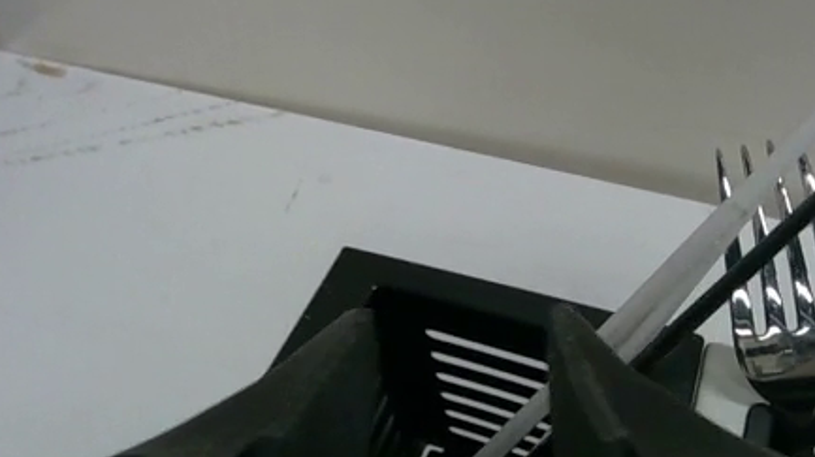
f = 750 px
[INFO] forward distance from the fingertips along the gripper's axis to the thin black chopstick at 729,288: 17mm
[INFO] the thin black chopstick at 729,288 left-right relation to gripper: Right
